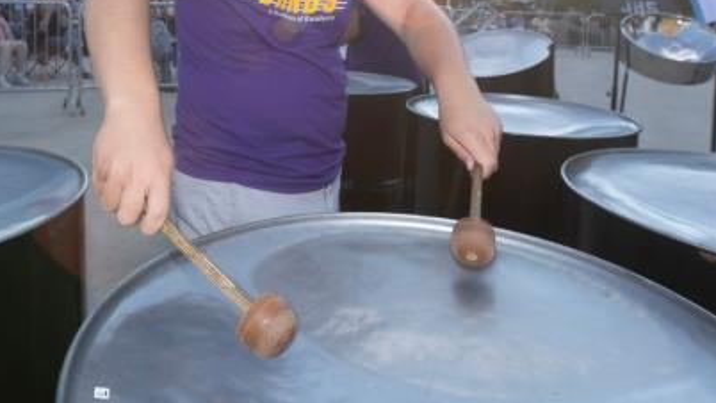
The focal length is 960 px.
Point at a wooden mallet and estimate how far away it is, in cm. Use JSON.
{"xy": [257, 314], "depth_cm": 117.5}
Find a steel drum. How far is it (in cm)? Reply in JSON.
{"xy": [517, 161], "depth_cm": 239.3}
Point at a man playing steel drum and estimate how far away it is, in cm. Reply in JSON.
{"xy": [259, 27], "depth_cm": 167.0}
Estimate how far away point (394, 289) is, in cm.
138.8
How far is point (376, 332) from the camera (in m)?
1.312
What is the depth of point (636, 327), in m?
1.309
